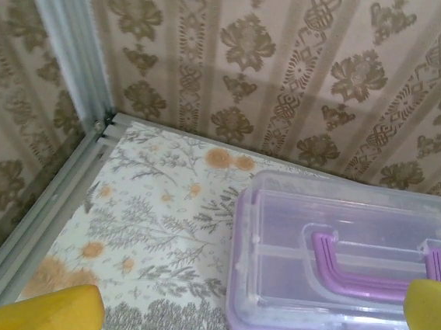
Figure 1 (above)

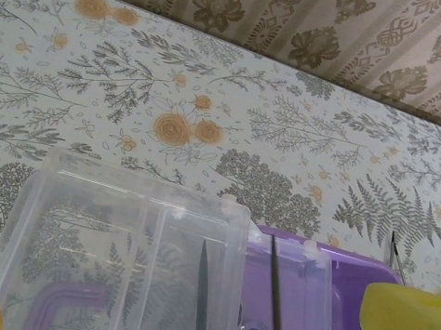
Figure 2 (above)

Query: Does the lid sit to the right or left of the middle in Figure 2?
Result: left
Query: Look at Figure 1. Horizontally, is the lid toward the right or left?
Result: right
